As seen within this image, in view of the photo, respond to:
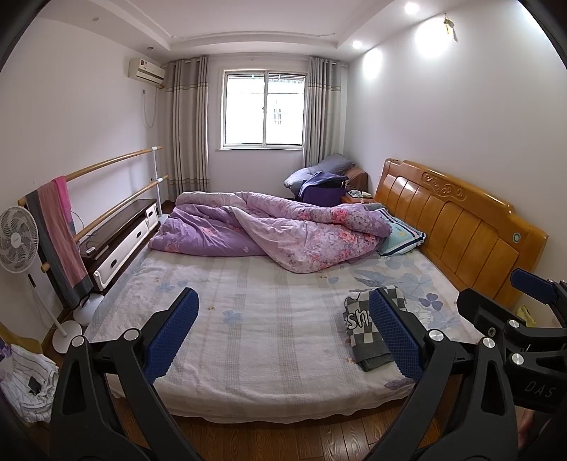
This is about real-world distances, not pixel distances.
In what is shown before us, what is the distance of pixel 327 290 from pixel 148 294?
3.053 ft

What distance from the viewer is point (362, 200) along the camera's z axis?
7.904ft

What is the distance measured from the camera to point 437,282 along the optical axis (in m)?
1.054

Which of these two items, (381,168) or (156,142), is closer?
(381,168)

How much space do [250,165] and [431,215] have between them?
9.514 ft

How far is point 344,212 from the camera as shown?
136.1 centimetres

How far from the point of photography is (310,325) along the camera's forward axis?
86.5cm

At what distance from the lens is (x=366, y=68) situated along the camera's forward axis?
226.6cm

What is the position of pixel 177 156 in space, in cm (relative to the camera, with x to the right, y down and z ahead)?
(-177.6, -122.9, 323.4)

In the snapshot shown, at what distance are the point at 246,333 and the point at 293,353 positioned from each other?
8.28 inches

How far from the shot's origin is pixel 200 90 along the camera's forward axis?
2.809 metres

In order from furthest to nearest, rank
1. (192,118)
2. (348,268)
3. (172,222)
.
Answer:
1. (192,118)
2. (172,222)
3. (348,268)

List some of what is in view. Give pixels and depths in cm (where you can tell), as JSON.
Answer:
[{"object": "wooden headboard", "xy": [460, 227], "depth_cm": 101.6}, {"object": "bed", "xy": [269, 318], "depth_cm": 88.8}, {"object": "rumpled purple floral quilt", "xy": [283, 231], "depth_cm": 136.5}, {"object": "folded grey-and-white checkered garment", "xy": [361, 327], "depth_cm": 75.5}, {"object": "pillow", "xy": [402, 235], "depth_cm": 140.4}, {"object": "fan", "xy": [16, 241]}]

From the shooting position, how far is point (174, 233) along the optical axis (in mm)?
1352

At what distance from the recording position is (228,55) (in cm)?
267.1

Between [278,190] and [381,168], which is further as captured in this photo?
[278,190]

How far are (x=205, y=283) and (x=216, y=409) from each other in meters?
0.664

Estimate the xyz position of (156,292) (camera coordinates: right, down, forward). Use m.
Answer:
(-0.648, 0.327, 0.947)
